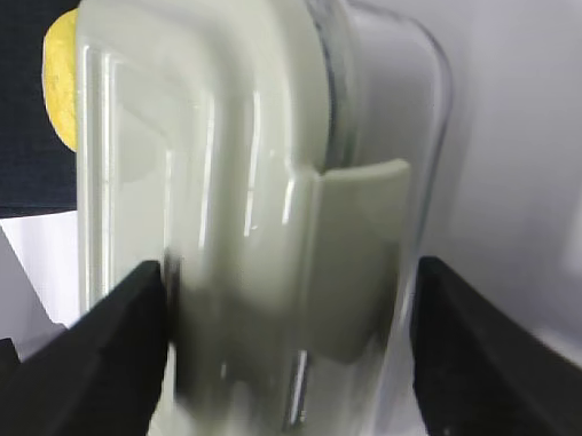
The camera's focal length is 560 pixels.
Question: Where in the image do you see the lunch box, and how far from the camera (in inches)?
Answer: (221, 155), 4 inches

